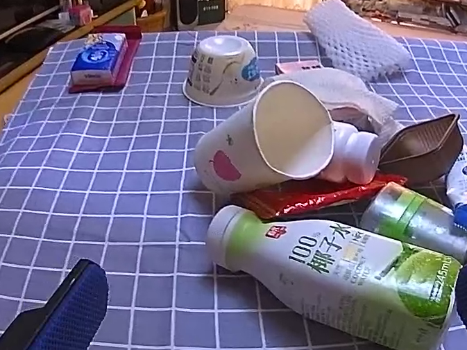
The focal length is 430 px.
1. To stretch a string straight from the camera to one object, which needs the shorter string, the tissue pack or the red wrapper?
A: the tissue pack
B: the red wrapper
B
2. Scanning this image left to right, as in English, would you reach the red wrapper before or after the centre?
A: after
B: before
A
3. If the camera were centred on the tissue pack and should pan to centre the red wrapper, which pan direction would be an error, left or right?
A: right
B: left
B
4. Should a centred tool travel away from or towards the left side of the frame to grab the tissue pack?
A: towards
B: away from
A
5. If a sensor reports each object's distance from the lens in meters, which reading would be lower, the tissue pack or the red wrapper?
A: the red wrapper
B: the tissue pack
A
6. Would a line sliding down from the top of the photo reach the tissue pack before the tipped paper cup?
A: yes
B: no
A
